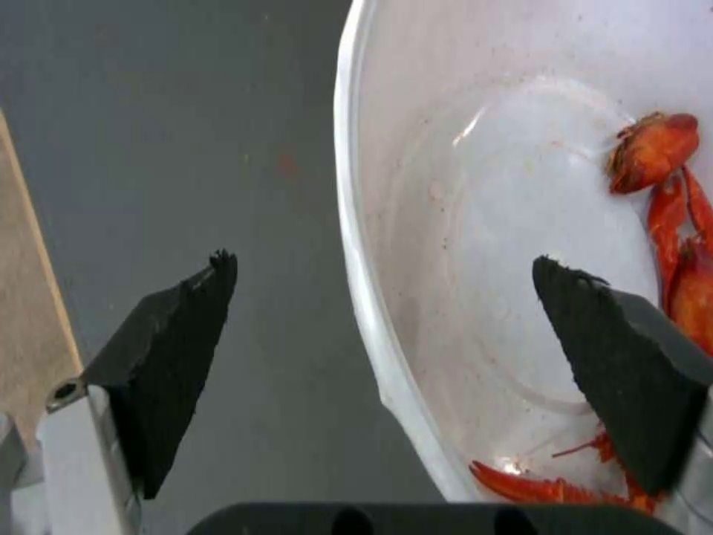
Has point (x=299, y=218) got more than 9 centimeters of space between it and the camera? Write 1 for yes and 0 for no.
1
Not the pixel distance, the real one: how far is point (x=330, y=23) from point (x=673, y=163)? Reply in plain English.
The segment joining point (x=330, y=23) and point (x=673, y=163) has a length of 20.3 centimeters.
At what distance from the camera does point (x=673, y=163) appear? Reply in plain English.
Point (x=673, y=163) sits 18.9 centimeters from the camera.
Can you tell me whether point (x=259, y=411) or point (x=419, y=211) is closer to the camera? Reply in plain English.
Between point (x=259, y=411) and point (x=419, y=211), the lens is nearest to point (x=259, y=411).
